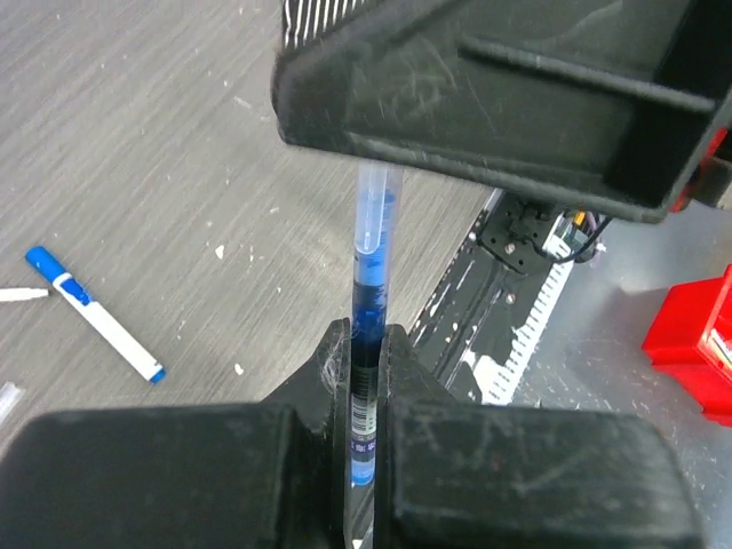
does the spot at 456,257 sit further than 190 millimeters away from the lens yep
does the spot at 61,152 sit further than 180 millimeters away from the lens yep
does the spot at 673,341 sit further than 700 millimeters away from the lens nope
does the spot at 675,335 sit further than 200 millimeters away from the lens yep
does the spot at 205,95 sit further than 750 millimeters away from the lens nope
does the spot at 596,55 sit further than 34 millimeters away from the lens yep
